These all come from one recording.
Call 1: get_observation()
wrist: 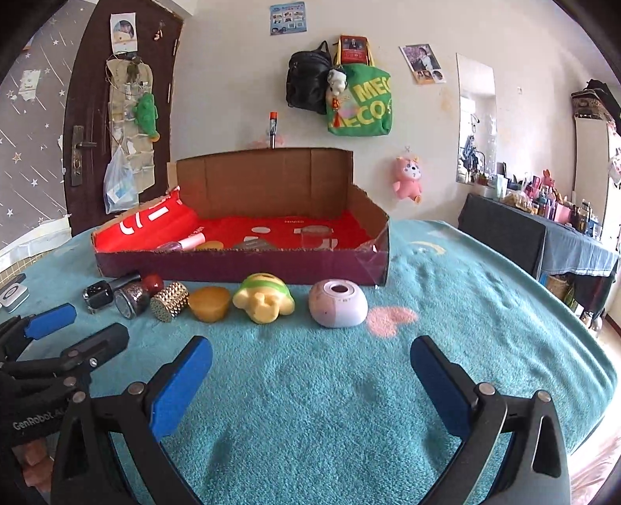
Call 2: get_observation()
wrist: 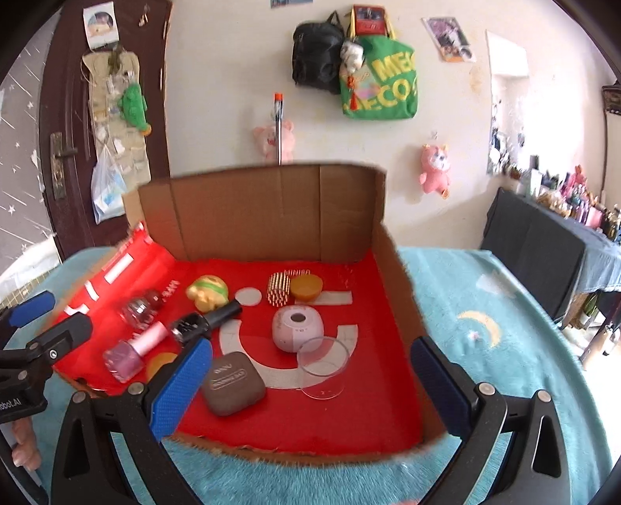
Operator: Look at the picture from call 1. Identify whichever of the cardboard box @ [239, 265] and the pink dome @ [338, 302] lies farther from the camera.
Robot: It would be the cardboard box.
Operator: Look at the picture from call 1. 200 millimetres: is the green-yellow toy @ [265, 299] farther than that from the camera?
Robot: no
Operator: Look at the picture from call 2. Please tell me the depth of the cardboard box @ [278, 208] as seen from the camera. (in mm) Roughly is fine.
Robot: I'd estimate 302 millimetres.
